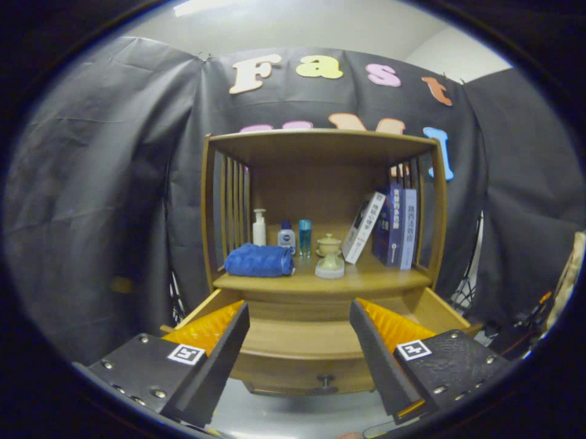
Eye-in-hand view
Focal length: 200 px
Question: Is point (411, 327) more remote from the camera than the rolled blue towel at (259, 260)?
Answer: No.

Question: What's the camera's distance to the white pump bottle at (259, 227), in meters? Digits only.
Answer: 0.681

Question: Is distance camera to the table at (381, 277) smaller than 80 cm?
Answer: Yes.

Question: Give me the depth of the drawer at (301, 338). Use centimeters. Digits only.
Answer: 36.7

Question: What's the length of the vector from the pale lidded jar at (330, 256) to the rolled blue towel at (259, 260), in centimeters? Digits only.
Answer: 17.9

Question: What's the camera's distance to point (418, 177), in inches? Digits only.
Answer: 18.3

